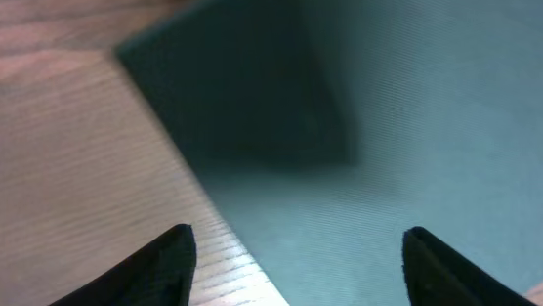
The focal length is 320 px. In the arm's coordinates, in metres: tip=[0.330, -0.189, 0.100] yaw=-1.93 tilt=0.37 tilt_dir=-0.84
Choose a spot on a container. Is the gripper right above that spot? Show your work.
Container: at (455, 101)
Going straight down, the gripper lands at: (286, 209)
Gap right in the image: about 0.068 m
Gap up in the image: about 0.041 m
Image right, in the arm's axes = (cos(yaw), sin(yaw)) = (cos(-1.93), sin(-1.93)) = (-0.352, -0.936)
Image up, in the arm's axes = (-sin(yaw), cos(yaw)) = (0.936, -0.352)
Move = gap right * image right + gap up * image up = 0.068 * (-0.352, -0.936) + 0.041 * (0.936, -0.352) = (0.014, -0.078) m
Goal = tip + move = (0.330, -0.189) + (0.014, -0.078) = (0.344, -0.267) m
Distance to move = sqrt(0.014^2 + (-0.078)^2) = 0.079 m
Lined up (within 0.02 m)? 0.079 >= 0.02, so no
